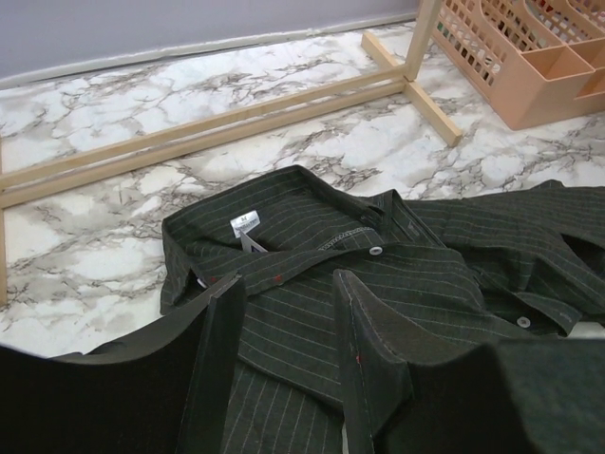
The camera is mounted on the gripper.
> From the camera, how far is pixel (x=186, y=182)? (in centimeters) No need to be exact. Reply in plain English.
Along the camera's viewing axis, pixel (x=186, y=182) is 49 cm out.
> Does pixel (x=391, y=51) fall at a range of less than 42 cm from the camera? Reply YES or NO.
NO.
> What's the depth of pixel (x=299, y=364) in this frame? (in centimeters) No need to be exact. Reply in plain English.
Pixel (x=299, y=364) appears at a camera distance of 31 cm.
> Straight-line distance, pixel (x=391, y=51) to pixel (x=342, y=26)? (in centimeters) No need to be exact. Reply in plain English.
The actual distance between pixel (x=391, y=51) and pixel (x=342, y=26) is close to 12 cm.
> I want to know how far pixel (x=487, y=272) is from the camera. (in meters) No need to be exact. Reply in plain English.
From the viewpoint of this photo, pixel (x=487, y=272) is 0.34 m away.
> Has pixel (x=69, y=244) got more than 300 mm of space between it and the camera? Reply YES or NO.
YES.
